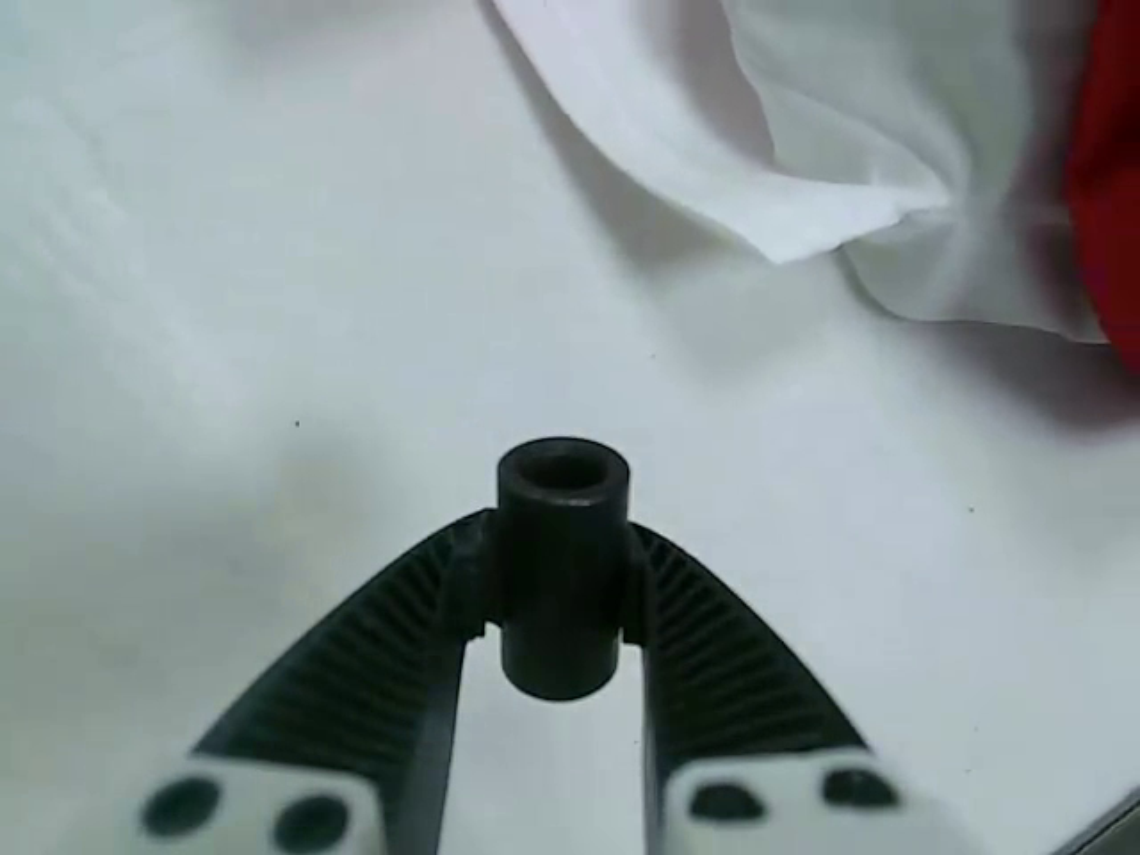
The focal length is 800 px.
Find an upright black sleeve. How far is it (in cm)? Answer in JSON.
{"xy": [561, 537], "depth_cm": 12.0}
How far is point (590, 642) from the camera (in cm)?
13.1
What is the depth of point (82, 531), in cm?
18.4
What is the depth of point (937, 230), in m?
0.176
